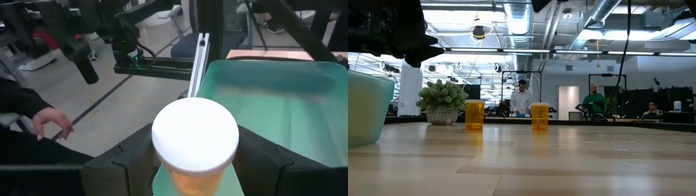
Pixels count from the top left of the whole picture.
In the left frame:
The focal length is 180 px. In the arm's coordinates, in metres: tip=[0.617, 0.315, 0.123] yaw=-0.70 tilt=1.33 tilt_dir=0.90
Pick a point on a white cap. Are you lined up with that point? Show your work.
White cap: pixel (195, 133)
Spot straight below the gripper: (191, 128)
Error right in the image ≈ 0.001 m
Error up in the image ≈ -0.019 m
Image right, in the arm's axes = (cos(yaw), sin(yaw)) = (cos(-0.70), sin(-0.70)) = (0.765, -0.644)
Image up, in the arm's axes = (-sin(yaw), cos(yaw)) = (0.644, 0.765)
Move = error right × image right + error up × image up = 0.001 × (0.765, -0.644) + (-0.019) × (0.644, 0.765) = (-0.011, -0.015) m
Goal = tip + move = (0.617, 0.315) + (-0.011, -0.015) = (0.606, 0.300) m
Distance to move = √((-0.011)² + (-0.015)²) = 0.019 m
Lined up (within 0.02 m)? 0.019 < 0.02, so yes
